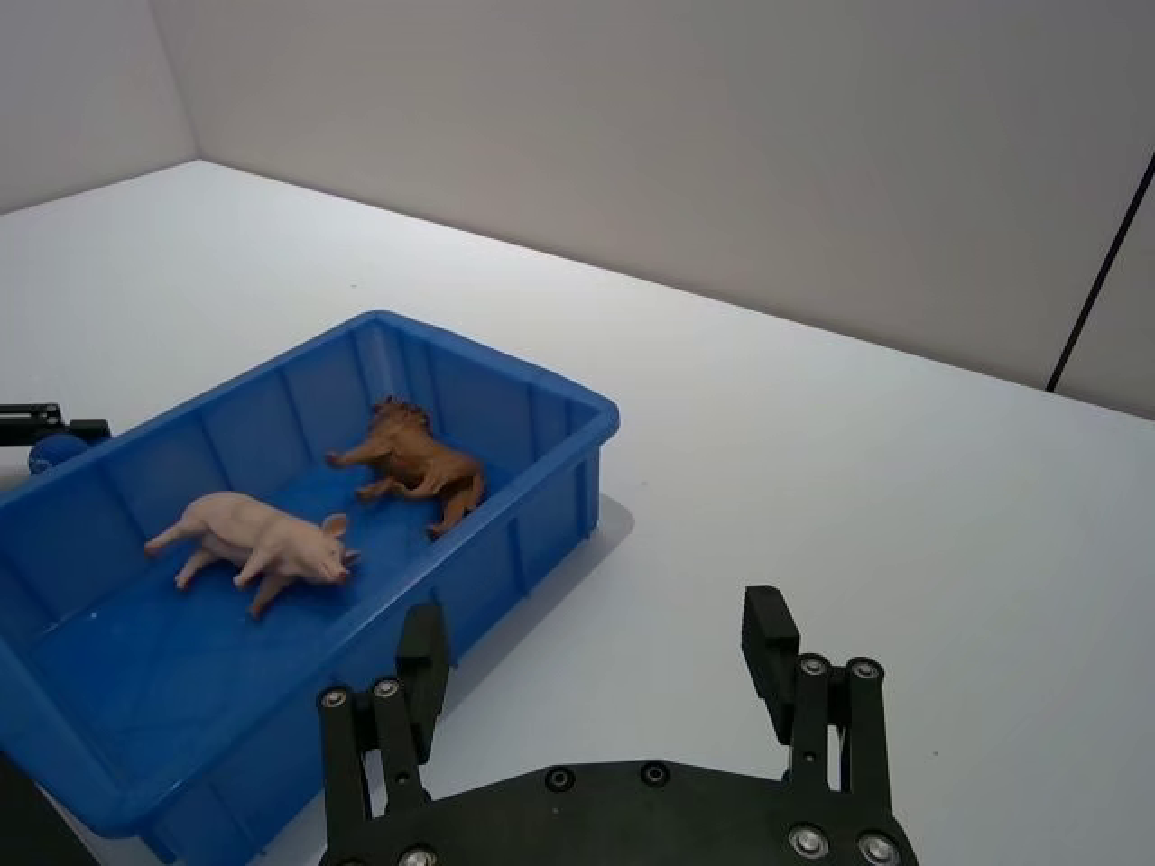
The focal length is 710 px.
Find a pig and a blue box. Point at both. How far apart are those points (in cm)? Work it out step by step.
Pig: at (242, 531), depth ≈ 33.0 cm
Blue box: at (157, 708), depth ≈ 29.1 cm
Gap in the image plane ≈ 7.0 cm
Depth gap = 33.0 − 29.1 = 3.9 cm
Straight-line distance = √(gap in the image plane² + depth gap²) = √(7.0² + 3.9²) = 8.0 cm
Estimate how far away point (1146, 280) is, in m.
0.403
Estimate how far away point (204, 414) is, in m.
0.345
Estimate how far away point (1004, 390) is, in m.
0.450
